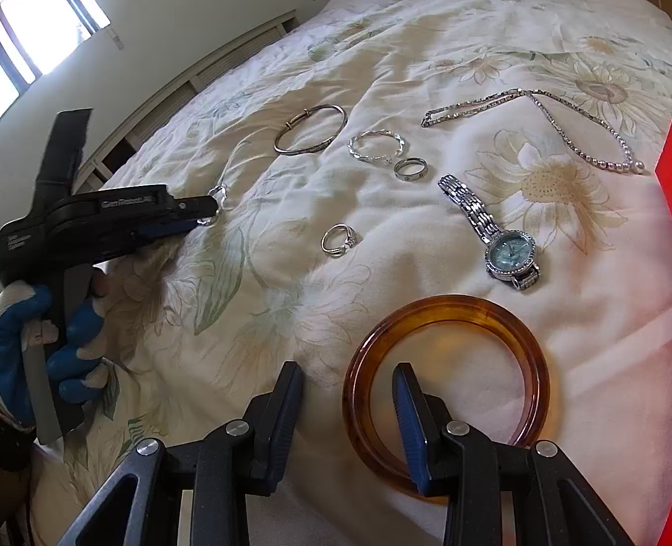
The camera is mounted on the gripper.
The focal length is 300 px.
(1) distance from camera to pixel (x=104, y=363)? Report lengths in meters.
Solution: 0.171 metres
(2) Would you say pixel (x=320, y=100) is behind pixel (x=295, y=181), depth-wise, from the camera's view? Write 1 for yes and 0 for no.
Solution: 1
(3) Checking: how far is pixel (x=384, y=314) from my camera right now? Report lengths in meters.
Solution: 0.122 metres
